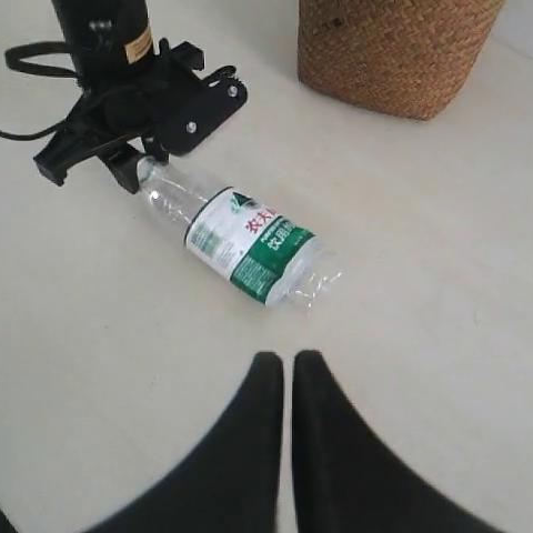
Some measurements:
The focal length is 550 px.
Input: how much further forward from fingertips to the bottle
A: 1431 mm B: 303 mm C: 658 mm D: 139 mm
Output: B
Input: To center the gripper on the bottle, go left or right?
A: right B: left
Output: B
